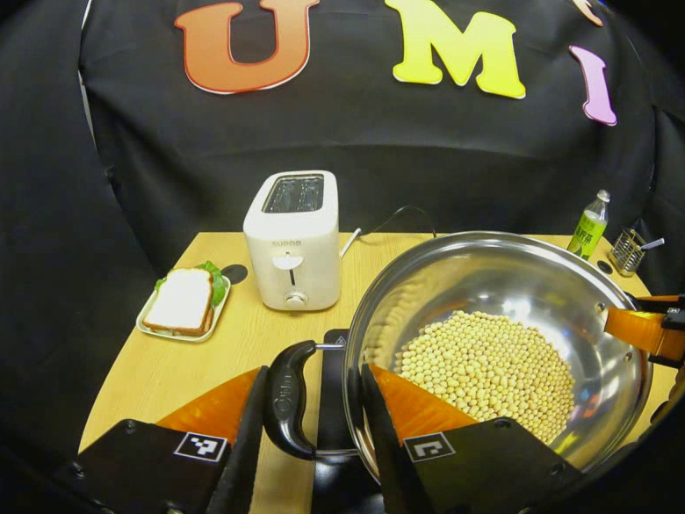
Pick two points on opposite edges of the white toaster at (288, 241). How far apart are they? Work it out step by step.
Actual span ≈ 11.6 cm
Opposite edges: (246, 244), (339, 239)
Span in pixels = √((339 − 246)² + (244 − 239)²) = 93 px
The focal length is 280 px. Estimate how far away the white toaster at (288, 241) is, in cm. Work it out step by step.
Depth = focal length × actual span / span in pixels = 280 × 11.6 / 93 = 34.9 cm
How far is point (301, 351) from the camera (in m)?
0.149
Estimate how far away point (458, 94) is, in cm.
47.0
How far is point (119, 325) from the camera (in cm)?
62.2
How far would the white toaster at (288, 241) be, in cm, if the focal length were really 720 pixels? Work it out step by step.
Depth = focal length × actual span / span in pixels = 720 × 11.6 / 93 = 89.8 cm
